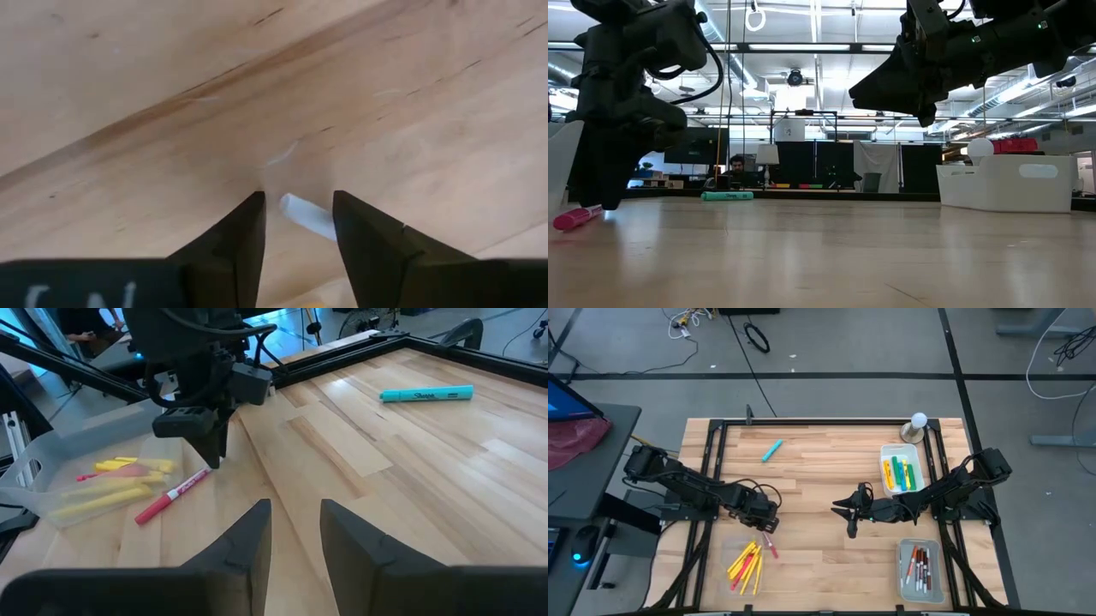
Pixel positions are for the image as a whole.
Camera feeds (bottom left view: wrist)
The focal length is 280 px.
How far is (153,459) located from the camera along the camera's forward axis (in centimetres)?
35.4

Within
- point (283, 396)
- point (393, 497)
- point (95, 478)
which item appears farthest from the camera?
point (283, 396)

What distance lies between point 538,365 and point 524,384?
0.030 meters

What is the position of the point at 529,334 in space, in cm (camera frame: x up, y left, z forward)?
(110.2, -220.3, 236.3)

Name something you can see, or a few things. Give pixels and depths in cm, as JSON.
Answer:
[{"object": "red-pink marker", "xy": [174, 496], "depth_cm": 34.9}]

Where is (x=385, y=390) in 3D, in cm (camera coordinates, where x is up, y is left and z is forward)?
(11.3, -17.4, 42.7)

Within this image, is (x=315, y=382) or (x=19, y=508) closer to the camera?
(x=19, y=508)

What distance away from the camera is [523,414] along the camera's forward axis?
33.6 centimetres

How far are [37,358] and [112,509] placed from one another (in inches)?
10.86

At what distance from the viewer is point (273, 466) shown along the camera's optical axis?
0.361m

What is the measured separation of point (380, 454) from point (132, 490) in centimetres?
31.7

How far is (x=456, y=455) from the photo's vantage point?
1.003 ft

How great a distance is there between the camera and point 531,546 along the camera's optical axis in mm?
211

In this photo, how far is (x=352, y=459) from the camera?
0.339 m

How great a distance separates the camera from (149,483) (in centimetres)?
36.3

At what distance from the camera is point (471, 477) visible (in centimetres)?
27.7

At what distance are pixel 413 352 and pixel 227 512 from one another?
0.496 meters

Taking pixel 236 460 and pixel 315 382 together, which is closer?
pixel 236 460
